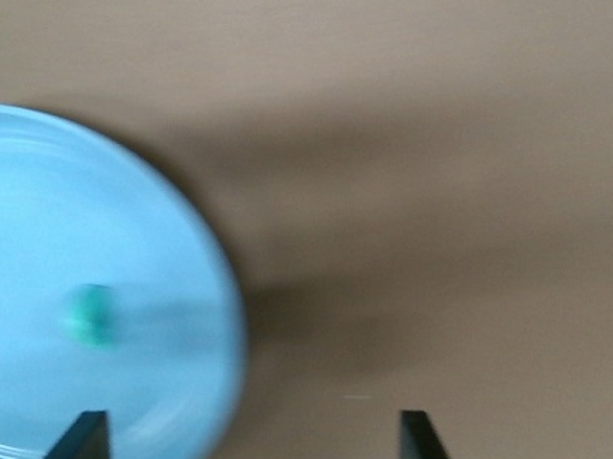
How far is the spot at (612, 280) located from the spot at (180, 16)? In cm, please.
22.3

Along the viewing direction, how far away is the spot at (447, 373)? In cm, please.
26.7

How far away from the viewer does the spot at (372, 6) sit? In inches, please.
8.6

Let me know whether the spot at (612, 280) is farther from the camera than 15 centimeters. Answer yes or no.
Yes

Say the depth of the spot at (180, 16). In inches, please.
8.5

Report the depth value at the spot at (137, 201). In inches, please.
9.0

